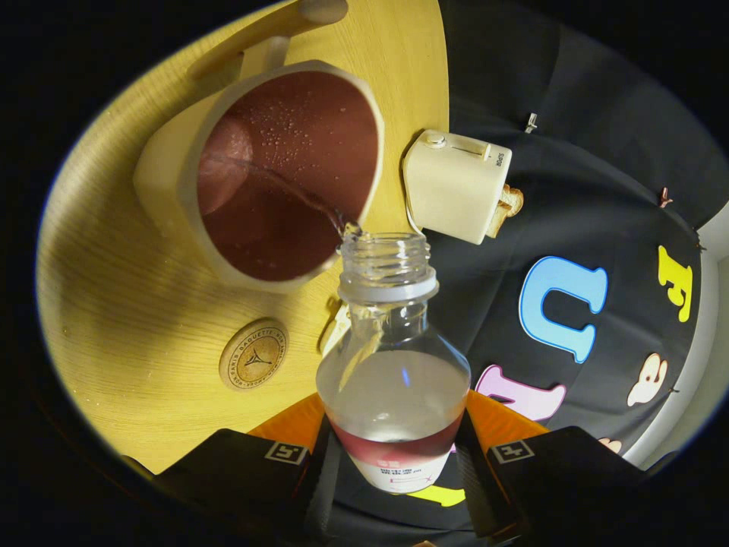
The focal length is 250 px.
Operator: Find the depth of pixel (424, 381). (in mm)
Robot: 78 mm
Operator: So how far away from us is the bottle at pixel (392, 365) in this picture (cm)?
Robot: 8.1 cm
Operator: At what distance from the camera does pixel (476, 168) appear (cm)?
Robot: 29.4 cm
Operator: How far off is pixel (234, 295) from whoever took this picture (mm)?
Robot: 182 mm
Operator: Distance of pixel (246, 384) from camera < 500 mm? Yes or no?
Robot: yes
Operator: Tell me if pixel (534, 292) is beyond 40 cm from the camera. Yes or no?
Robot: yes
